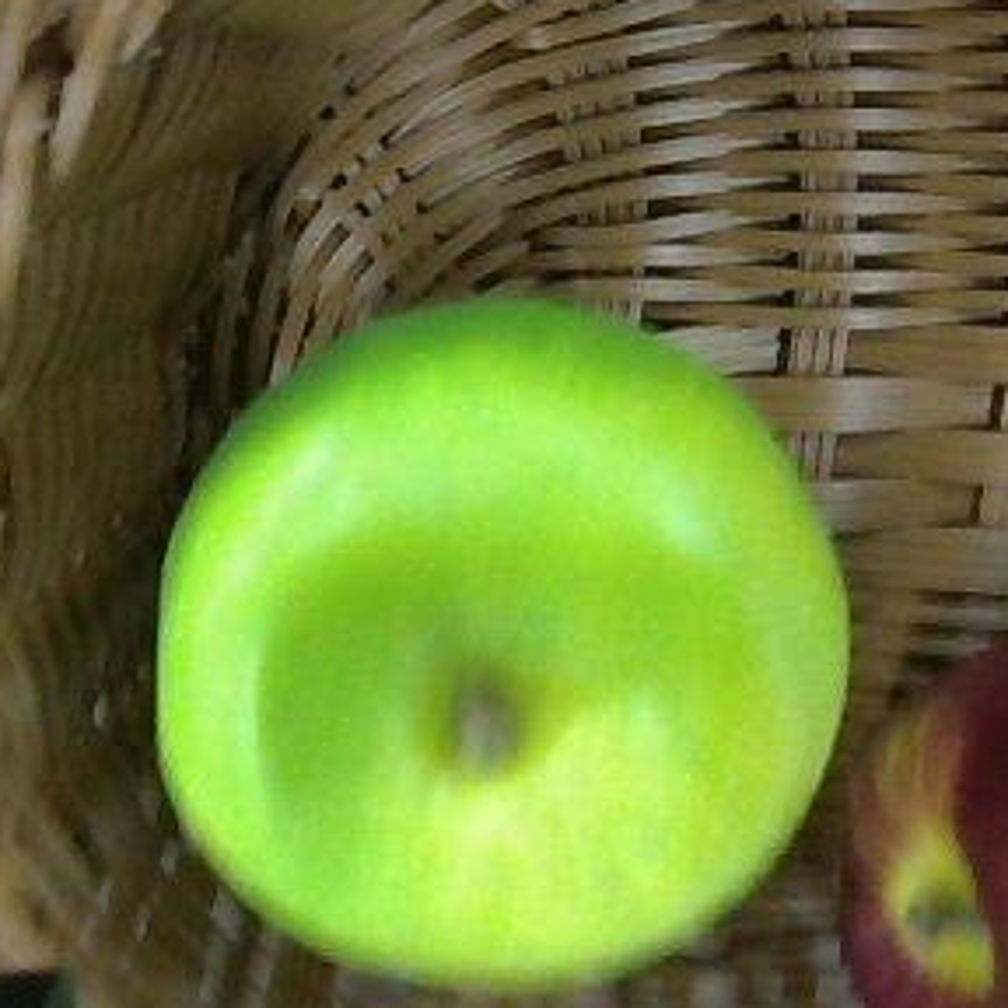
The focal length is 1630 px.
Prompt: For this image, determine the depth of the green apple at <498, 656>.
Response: 184 mm

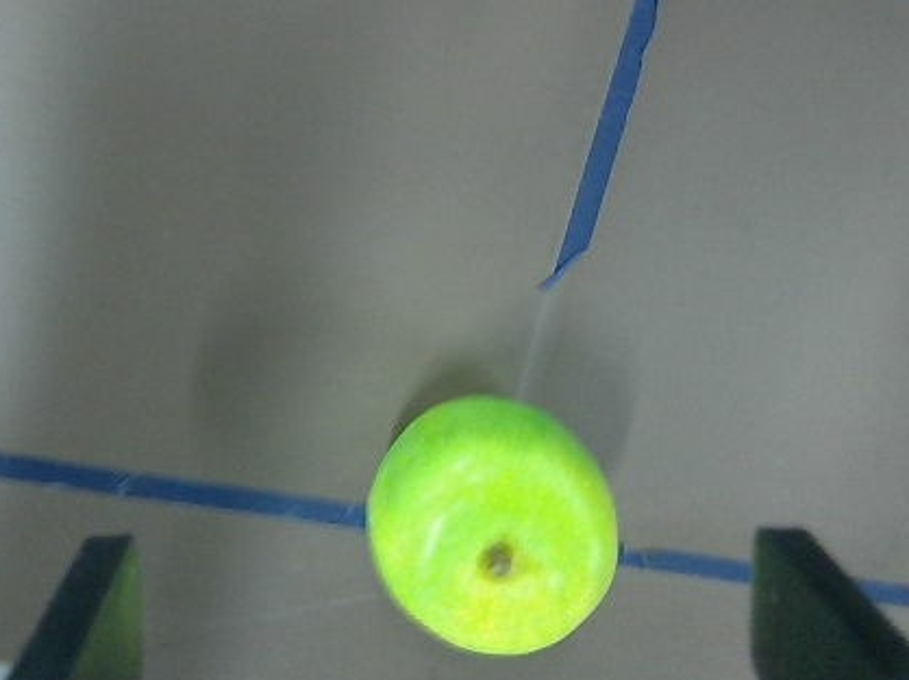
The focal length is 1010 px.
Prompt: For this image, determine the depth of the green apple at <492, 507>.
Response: 327 mm

